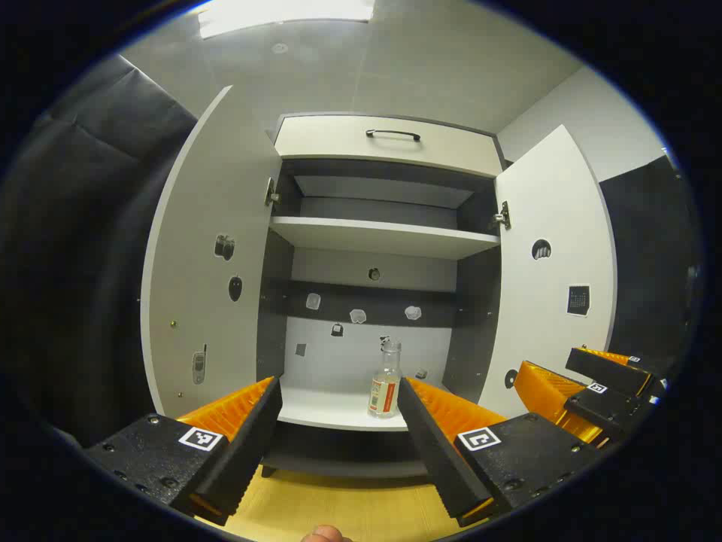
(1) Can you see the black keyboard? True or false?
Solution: false
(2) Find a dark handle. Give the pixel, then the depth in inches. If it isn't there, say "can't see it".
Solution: <416, 137>, 18 inches
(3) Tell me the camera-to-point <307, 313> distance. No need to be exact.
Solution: 26 inches
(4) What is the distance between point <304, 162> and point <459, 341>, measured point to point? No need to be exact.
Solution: 25 inches
